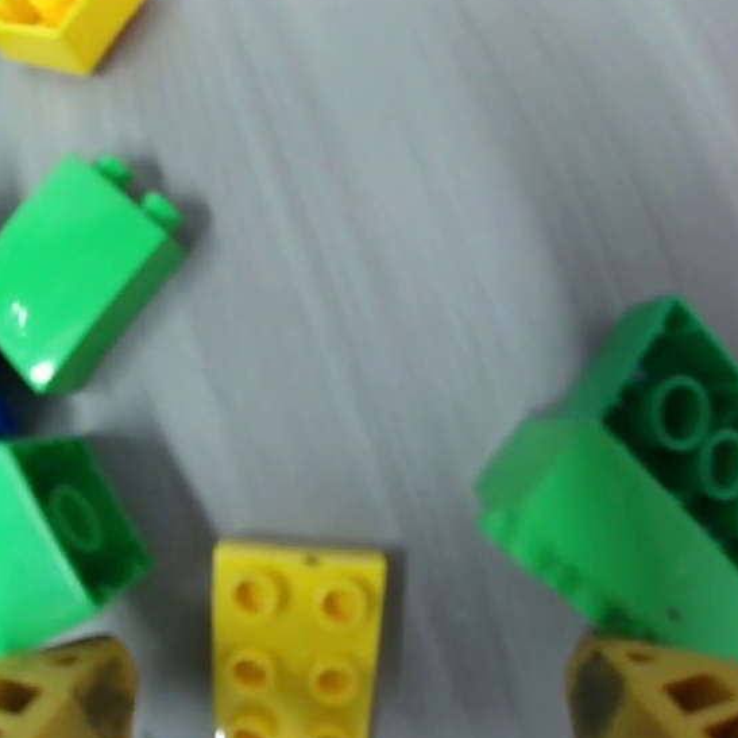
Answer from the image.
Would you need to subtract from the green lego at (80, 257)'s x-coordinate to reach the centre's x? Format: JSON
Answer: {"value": "no"}
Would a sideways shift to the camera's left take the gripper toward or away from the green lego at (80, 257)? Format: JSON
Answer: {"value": "toward"}
